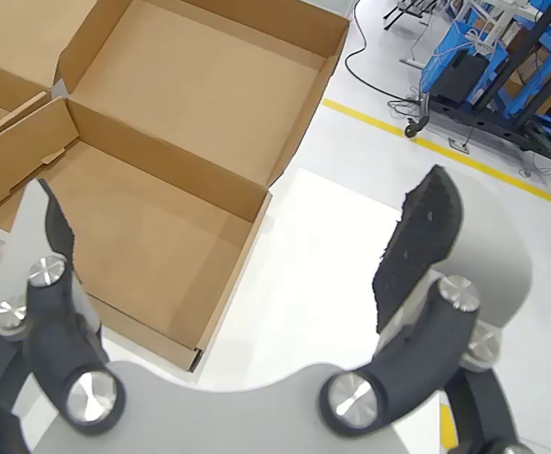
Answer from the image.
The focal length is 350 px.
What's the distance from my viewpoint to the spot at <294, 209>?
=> 0.509 m.
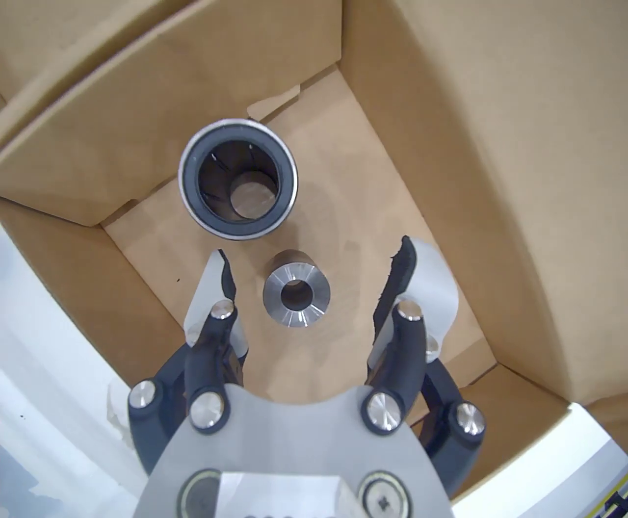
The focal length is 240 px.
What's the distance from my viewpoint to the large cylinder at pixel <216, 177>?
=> 0.121 m.
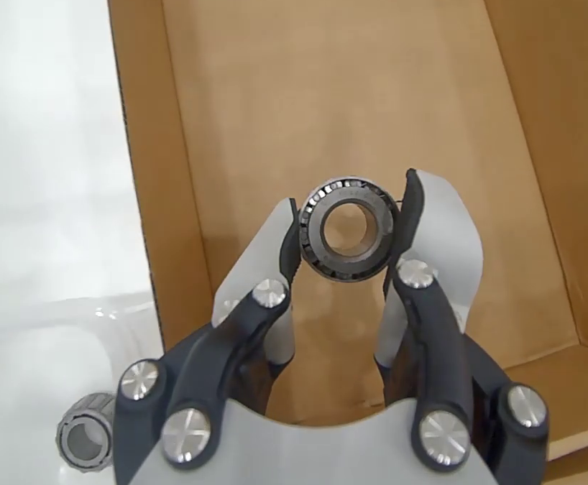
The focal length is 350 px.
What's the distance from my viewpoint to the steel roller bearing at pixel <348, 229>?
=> 0.191 m.
